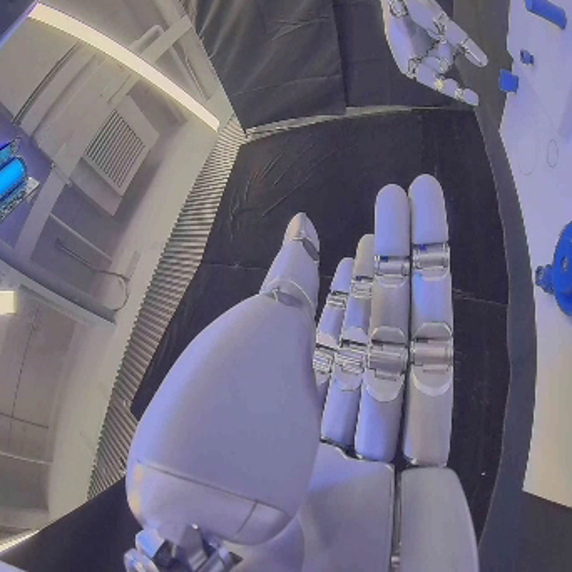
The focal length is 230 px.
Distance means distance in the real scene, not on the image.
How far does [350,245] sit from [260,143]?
0.92 meters

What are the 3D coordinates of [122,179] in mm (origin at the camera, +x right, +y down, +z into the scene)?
(-1561, -854, 1785)

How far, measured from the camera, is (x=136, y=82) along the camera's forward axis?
1.48m

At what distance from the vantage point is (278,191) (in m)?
1.12

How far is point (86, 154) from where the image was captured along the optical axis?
4.688 ft

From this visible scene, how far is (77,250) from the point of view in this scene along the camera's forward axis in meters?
1.55

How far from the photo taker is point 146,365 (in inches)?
43.84

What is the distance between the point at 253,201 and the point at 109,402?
1.38 m

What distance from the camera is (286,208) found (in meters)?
1.05

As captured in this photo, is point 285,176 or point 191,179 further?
point 191,179

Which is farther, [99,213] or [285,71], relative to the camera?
[99,213]

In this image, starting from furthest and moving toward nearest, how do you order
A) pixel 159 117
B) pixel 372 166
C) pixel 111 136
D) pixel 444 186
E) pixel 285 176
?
pixel 159 117 > pixel 111 136 > pixel 285 176 > pixel 372 166 > pixel 444 186

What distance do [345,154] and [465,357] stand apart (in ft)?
2.80

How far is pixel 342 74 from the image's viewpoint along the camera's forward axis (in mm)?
947

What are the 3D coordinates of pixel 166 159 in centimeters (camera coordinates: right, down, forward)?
(-122.3, -107.1, 204.5)

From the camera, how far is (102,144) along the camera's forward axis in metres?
1.55

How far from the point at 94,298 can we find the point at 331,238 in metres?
2.13

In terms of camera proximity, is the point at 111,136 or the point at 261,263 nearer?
the point at 261,263

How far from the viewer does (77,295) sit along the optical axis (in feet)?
4.75

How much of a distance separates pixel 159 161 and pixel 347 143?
2.00 meters

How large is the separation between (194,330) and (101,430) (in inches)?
39.41

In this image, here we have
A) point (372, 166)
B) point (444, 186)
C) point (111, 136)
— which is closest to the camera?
point (444, 186)

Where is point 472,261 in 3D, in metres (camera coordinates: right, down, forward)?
(0.610, -0.073, 0.604)
